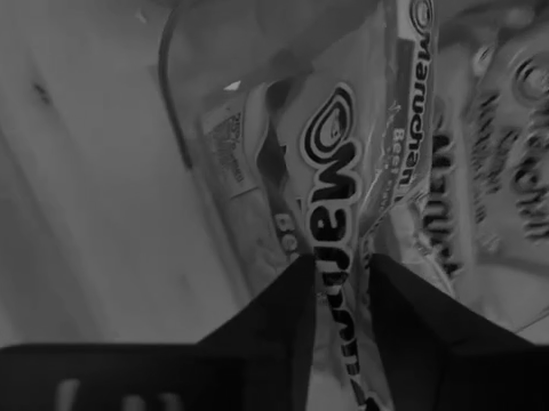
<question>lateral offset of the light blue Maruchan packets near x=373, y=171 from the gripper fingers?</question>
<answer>0.5 centimetres to the right</answer>
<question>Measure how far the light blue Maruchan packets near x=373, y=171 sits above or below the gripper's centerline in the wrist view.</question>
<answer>3.2 centimetres up</answer>
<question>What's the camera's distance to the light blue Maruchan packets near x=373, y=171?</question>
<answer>Around 9.2 centimetres</answer>
